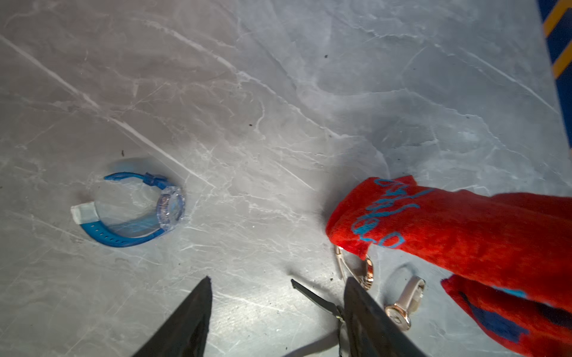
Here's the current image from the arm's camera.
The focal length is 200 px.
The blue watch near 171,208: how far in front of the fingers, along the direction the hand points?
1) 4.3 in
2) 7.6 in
1)

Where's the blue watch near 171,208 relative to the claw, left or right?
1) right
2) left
2)

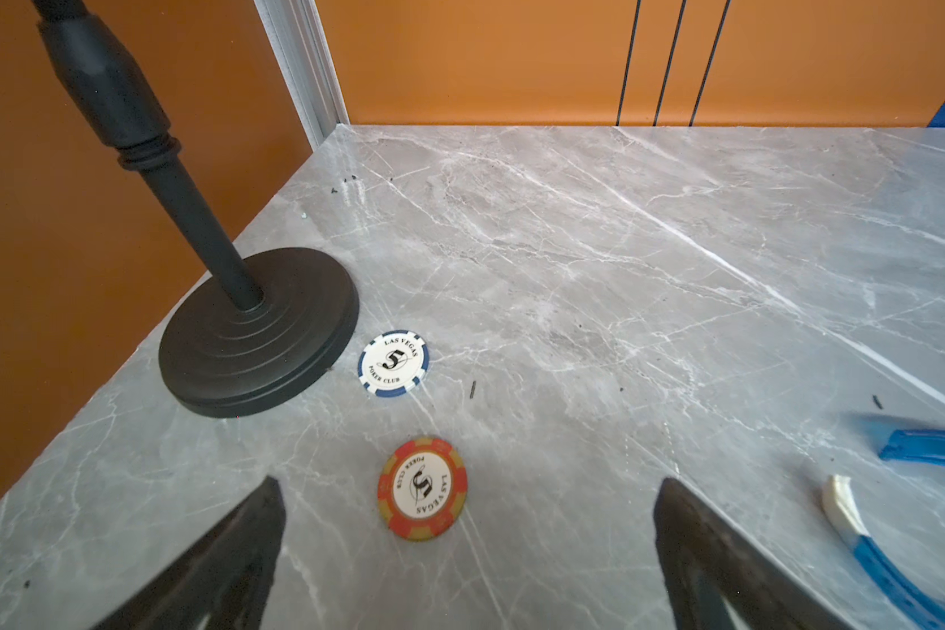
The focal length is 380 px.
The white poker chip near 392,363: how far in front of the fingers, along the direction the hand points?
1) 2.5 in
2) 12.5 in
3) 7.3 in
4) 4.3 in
4)

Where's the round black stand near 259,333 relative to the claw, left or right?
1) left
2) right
1)

